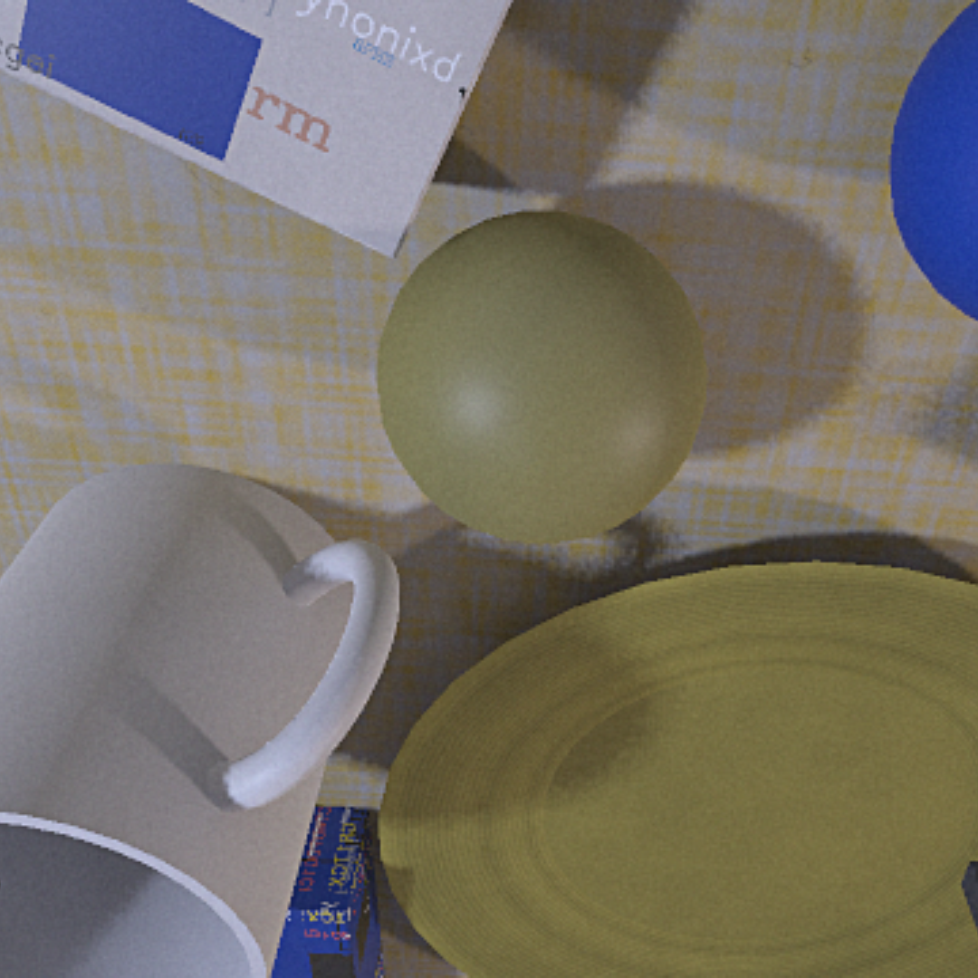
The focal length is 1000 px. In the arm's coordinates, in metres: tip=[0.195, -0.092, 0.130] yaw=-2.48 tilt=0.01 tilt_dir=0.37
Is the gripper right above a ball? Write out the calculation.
Ball: at (541, 376)
Where the gripper would land: (518, 453)
Error right in the picture ≈ 0.004 m
Error up in the picture ≈ 0.013 m
Picture right, in the arm's axes = (cos(yaw), sin(yaw)) = (cos(-2.48), sin(-2.48)) = (-0.789, -0.614)
Picture up, in the arm's axes = (-sin(yaw), cos(yaw)) = (0.614, -0.789)
Move = error right × picture right + error up × picture up = 0.004 × (-0.789, -0.614) + 0.013 × (0.614, -0.789) = (0.005, -0.013) m
Target = tip + move = (0.195, -0.092) + (0.005, -0.013) = (0.200, -0.105) m
Distance to move = √(0.005² + (-0.013)²) = 0.014 m
Lined up (within 0.02 m)? 0.014 < 0.02, so yes
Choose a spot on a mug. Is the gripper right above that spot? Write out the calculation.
Mug: at (118, 740)
Where the gripper would land: (518, 453)
Error right in the picture ≈ -0.077 m
Error up in the picture ≈ -0.052 m
Picture right, in the arm's axes = (cos(yaw), sin(yaw)) = (cos(-2.48), sin(-2.48)) = (-0.789, -0.614)
Picture up, in the arm's axes = (-sin(yaw), cos(yaw)) = (0.614, -0.789)
Move = error right × picture right + error up × picture up = -0.077 × (-0.789, -0.614) + (-0.052) × (0.614, -0.789) = (0.029, 0.088) m
Target = tip + move = (0.195, -0.092) + (0.029, 0.088) = (0.224, -0.004) m
Distance to move = √(0.029² + 0.088²) = 0.093 m
Lined up (within 0.02 m)? 0.093 ≥ 0.02, so no
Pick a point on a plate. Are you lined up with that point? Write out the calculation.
Plate: at (770, 781)
Where the gripper would land: (518, 453)
Error right in the picture ≈ 0.071 m
Error up in the picture ≈ -0.166 m
Picture right, in the arm's axes = (cos(yaw), sin(yaw)) = (cos(-2.48), sin(-2.48)) = (-0.789, -0.614)
Picture up, in the arm's axes = (-sin(yaw), cos(yaw)) = (0.614, -0.789)
Move = error right × picture right + error up × picture up = 0.071 × (-0.789, -0.614) + (-0.166) × (0.614, -0.789) = (-0.158, 0.087) m
Target = tip + move = (0.195, -0.092) + (-0.158, 0.087) = (0.037, -0.005) m
Distance to move = √((-0.158)² + 0.087²) = 0.180 m
Lined up (within 0.02 m)? 0.180 ≥ 0.02, so no
